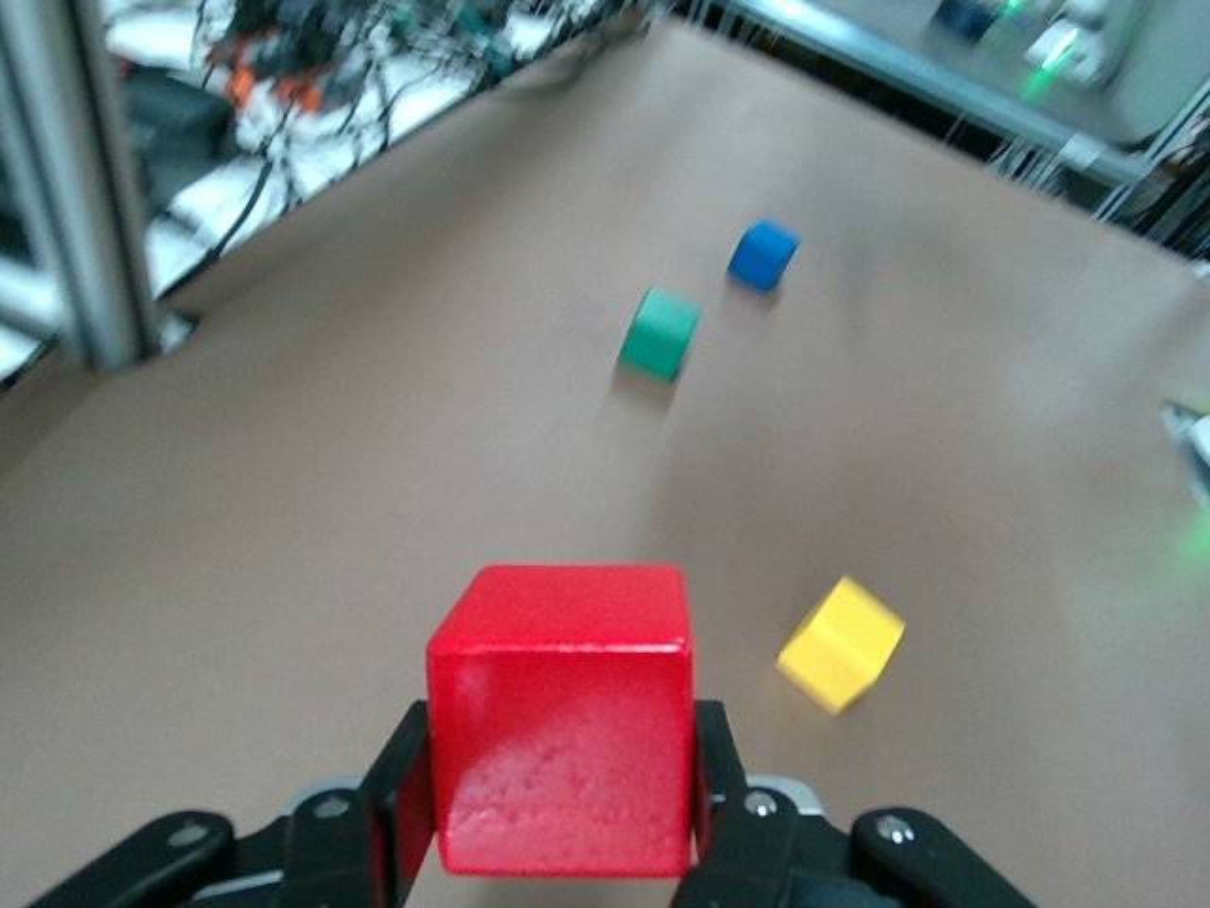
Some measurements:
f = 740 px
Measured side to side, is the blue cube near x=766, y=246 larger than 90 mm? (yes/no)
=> no
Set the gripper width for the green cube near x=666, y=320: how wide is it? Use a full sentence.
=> Side to side, the width of the green cube near x=666, y=320 is about 50 mm.
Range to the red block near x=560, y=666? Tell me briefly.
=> The red block near x=560, y=666 sits 136 mm from the camera.
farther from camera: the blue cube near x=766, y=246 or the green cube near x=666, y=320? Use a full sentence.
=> Of the blue cube near x=766, y=246 and the green cube near x=666, y=320, the camera is farther from the blue cube.
